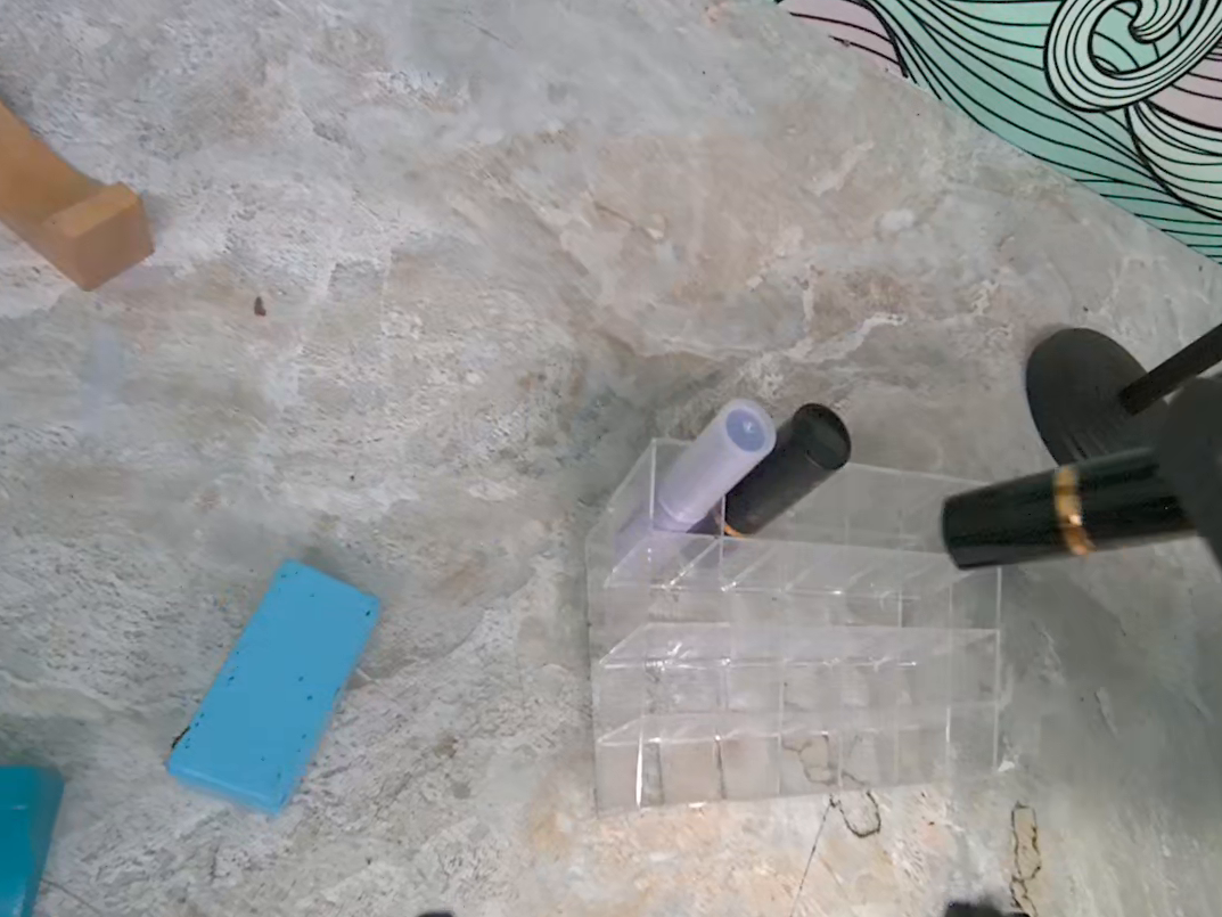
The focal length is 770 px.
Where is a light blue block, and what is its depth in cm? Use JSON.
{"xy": [247, 744], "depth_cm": 19.3}
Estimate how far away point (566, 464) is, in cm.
29.5
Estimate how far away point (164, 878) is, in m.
0.199
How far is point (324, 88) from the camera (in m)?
0.309
